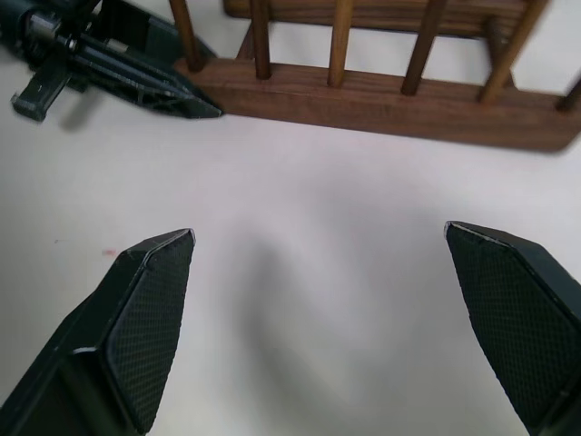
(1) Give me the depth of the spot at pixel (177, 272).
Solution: roughly 8.8cm
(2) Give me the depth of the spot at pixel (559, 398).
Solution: roughly 6.0cm
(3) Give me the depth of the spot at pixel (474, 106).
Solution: roughly 16.4cm
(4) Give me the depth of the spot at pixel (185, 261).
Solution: roughly 9.5cm
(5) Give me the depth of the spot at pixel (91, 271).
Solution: roughly 14.7cm
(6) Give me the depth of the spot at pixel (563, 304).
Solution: roughly 6.1cm
